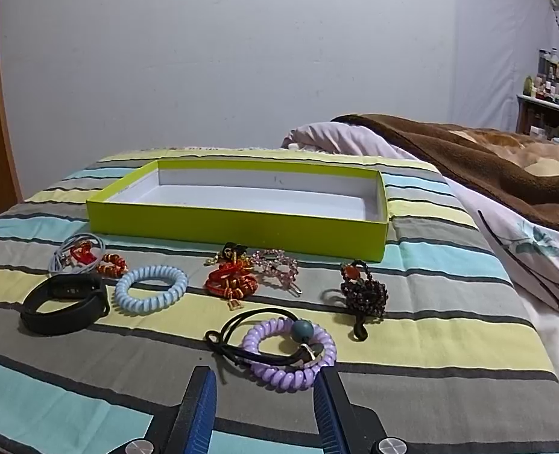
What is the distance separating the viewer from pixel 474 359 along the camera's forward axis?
18.6cm

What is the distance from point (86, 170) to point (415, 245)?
1.720ft

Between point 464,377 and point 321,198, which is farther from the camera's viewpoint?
point 321,198

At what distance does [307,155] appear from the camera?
1.920ft

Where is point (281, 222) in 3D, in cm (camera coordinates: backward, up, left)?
(-29.1, 0.4, -0.1)

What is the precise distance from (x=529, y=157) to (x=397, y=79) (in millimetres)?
1057

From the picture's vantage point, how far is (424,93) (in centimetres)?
173.6

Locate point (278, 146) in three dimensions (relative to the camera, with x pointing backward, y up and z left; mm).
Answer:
(-1577, 350, 3)

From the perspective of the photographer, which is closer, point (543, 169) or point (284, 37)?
point (543, 169)

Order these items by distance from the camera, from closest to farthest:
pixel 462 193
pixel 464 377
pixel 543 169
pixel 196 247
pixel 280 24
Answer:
pixel 464 377 < pixel 196 247 < pixel 462 193 < pixel 543 169 < pixel 280 24

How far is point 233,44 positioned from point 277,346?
4.618 ft

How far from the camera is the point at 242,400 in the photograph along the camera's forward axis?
0.539 ft

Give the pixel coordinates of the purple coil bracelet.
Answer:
(287, 354)

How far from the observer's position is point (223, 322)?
0.219m

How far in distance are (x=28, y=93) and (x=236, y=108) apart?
0.841 meters

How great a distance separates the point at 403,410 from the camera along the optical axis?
0.517 feet

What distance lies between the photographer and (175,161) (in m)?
0.455

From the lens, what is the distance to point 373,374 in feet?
0.595

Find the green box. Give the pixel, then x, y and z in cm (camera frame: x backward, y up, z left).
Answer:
(240,223), at (-30.0, 0.3, 3.2)
